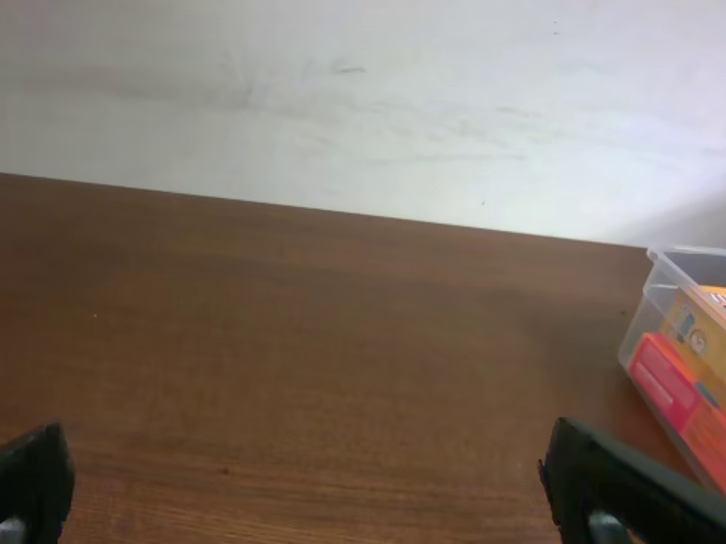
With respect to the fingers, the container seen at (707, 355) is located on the right.
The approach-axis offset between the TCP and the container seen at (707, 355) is 7.7 inches.
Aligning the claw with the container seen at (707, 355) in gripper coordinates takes 10.2 inches right and 4.7 inches down.
